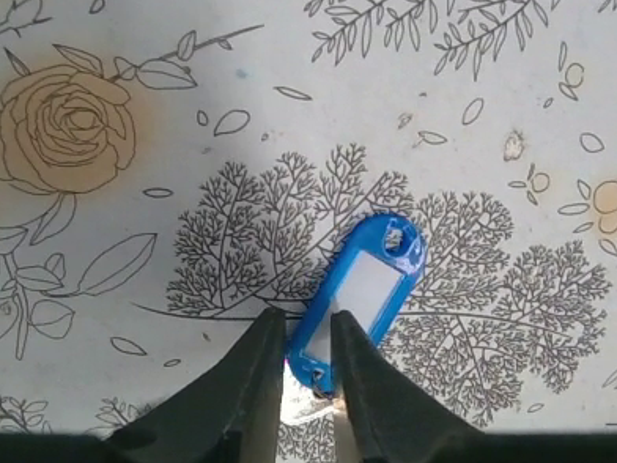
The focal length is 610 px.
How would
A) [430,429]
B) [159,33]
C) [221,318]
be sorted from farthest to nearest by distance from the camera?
[221,318]
[159,33]
[430,429]

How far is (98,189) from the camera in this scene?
0.428 feet

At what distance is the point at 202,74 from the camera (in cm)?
13.0

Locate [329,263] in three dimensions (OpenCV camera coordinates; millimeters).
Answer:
(5, 8, 151)

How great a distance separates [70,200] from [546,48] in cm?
11.8

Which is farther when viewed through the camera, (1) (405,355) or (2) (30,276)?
(1) (405,355)

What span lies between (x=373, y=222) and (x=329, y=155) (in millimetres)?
20

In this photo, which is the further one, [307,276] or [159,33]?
[307,276]

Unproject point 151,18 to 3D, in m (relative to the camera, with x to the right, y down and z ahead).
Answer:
(-0.031, -0.043, 0.124)

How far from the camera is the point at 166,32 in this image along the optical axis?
125 millimetres

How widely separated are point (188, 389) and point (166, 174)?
0.055 meters

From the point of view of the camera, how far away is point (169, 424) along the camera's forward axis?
79 millimetres

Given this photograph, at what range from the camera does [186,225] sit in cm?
13.8

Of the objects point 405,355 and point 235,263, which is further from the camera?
point 405,355

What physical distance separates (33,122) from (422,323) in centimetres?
10.6

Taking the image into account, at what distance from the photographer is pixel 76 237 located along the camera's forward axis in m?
0.132

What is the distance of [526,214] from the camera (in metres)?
0.164

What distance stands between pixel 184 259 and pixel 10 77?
51 millimetres

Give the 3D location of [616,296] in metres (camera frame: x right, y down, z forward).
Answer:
(0.093, 0.020, 0.182)

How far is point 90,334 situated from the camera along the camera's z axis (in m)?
0.139

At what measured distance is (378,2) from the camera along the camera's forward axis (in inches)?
5.35

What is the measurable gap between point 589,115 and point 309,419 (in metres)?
0.109

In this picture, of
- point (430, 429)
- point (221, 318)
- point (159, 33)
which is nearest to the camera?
point (430, 429)
